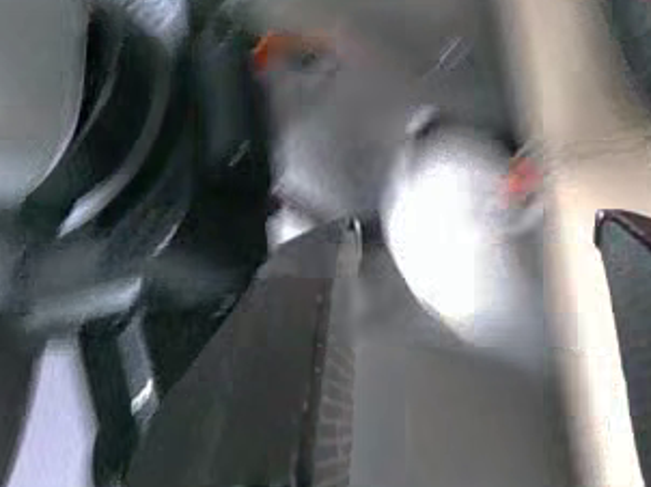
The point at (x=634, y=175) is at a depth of 204 mm.
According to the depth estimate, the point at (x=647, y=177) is 202 mm from the camera.
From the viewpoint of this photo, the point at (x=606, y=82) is 210 mm away.
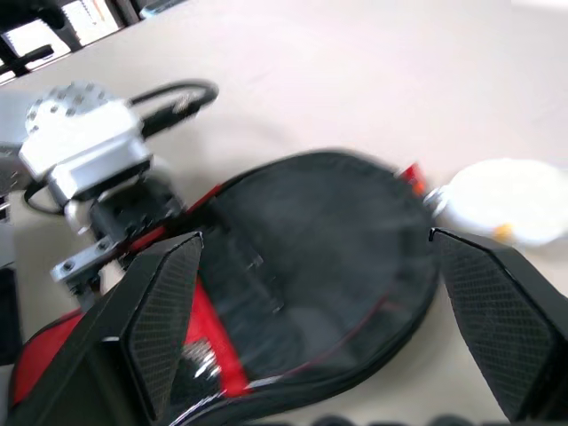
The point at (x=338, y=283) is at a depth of 210 mm.
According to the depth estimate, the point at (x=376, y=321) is 191 mm from the camera.
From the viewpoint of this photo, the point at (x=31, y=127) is 191 mm away.
